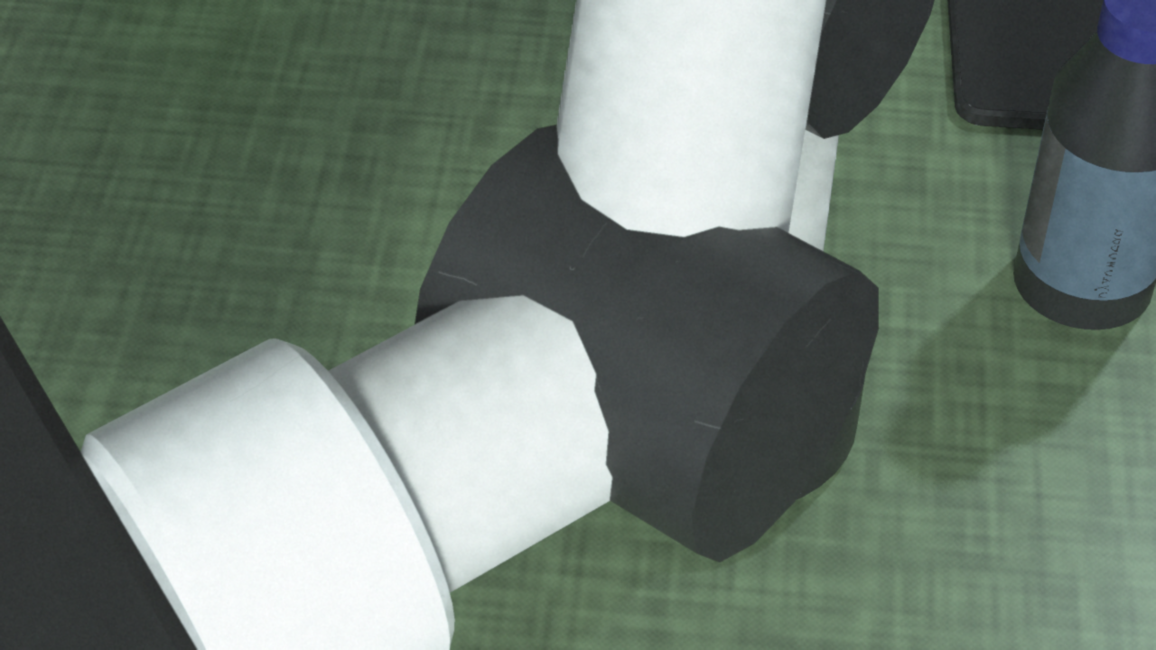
Q1. Is the spot at x=519, y=13 nearer than 1200 mm to the camera or not? True or false?
A1. True

Q2. At what distance from the camera does the spot at x=424, y=509 appear? (in millimeters) A rough figure will do. Digits only.
A2. 465

Q3. How far back from the lens is the spot at x=1024, y=109? (in millimeters) A rough figure will do. Digits only.
A3. 903

Q4. I'm trying to figure out if the spot at x=539, y=433 or the spot at x=889, y=261 is closer to the camera. Which?
A4. spot at x=539, y=433

Q5. Tell me the distance from the viewpoint to the spot at x=1056, y=491. (in millimeters) A rough figure will do. Digits only.
A5. 780

